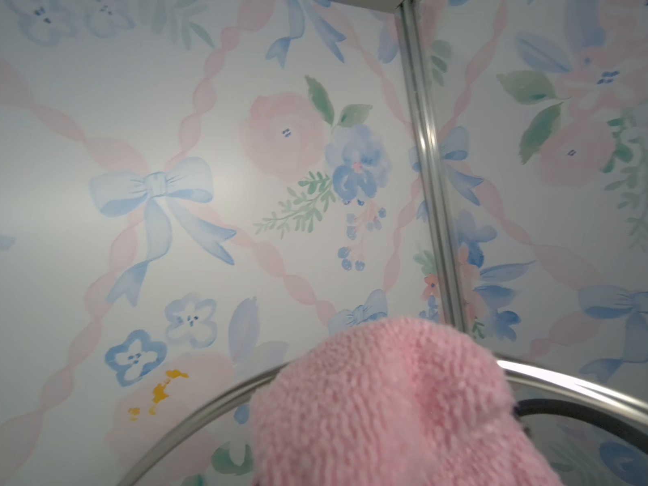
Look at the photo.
Input: Which one is deeper in the image, the spot at pixel <574, 303> or the spot at pixel <169, 355>?
A: the spot at pixel <574, 303>
B: the spot at pixel <169, 355>
Output: A
Input: The spot at pixel <489, 33> is how far from the camera?
A: 5.3 in
B: 12.4 in
C: 8.1 in
D: 19.0 in
Output: D
Input: Looking at this photo, is the spot at pixel <634, 126> or the spot at pixel <428, 110> farther from where the picture was taken?
A: the spot at pixel <634, 126>
B: the spot at pixel <428, 110>
Output: B
Input: What's the z-distance of the spot at pixel <327, 48> from the camera?
A: 21.1 in
B: 32.2 in
Output: A
Input: camera to the spot at pixel <372, 123> distance pls
A: 48.1 in
B: 99.3 in
C: 205.1 in
D: 23.3 in
Output: D
